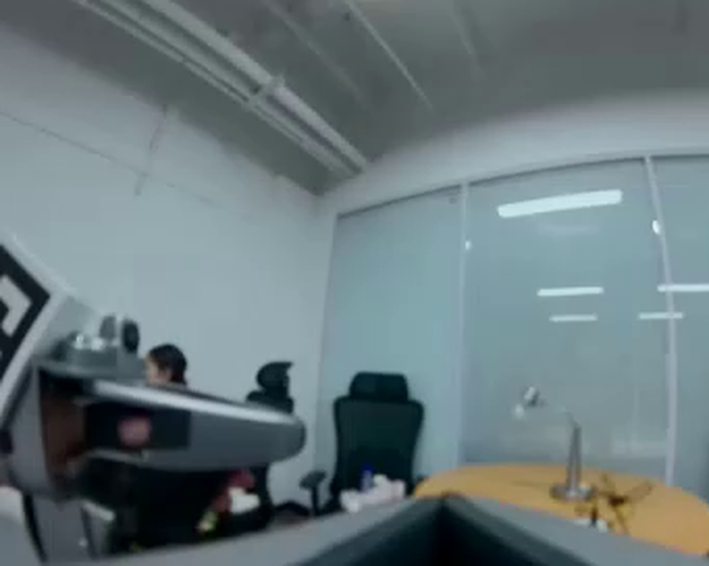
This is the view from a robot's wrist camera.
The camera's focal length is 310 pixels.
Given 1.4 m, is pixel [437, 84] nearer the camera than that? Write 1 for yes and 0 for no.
0
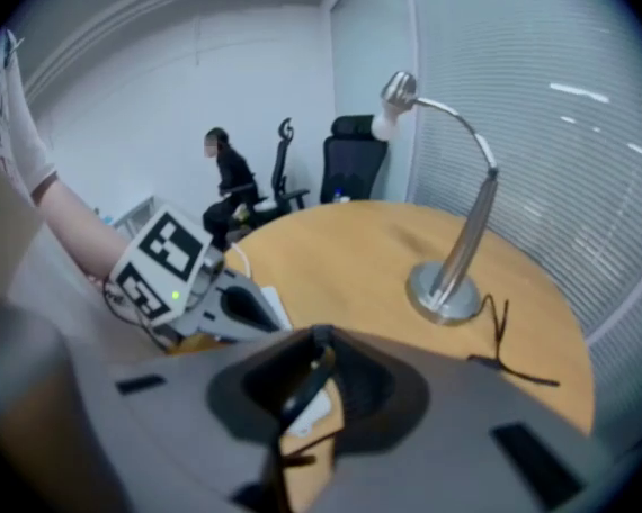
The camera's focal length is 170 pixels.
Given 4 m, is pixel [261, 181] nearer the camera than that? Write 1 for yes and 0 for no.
1
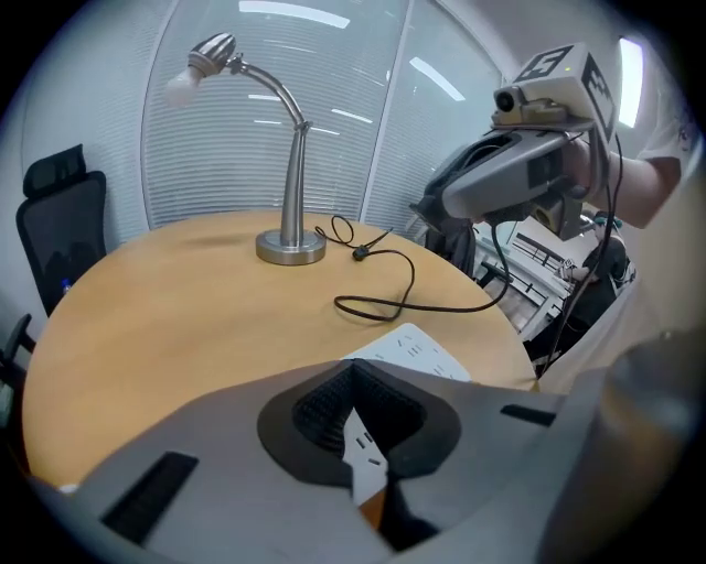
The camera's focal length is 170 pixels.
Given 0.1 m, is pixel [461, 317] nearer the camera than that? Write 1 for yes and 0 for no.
0
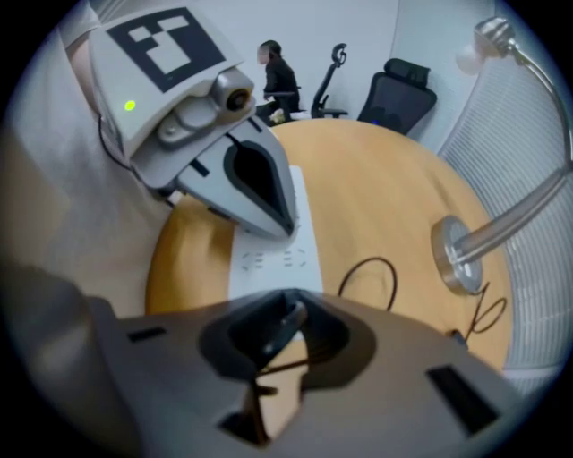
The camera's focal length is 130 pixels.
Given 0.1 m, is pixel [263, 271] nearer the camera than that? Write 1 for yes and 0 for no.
0
